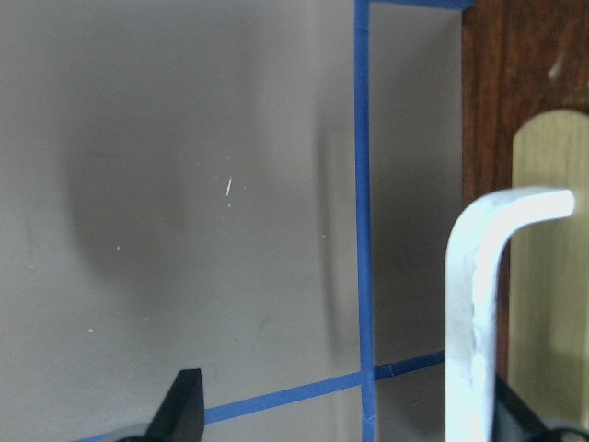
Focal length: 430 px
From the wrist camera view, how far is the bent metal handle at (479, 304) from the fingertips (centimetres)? Something like 6.2 centimetres.
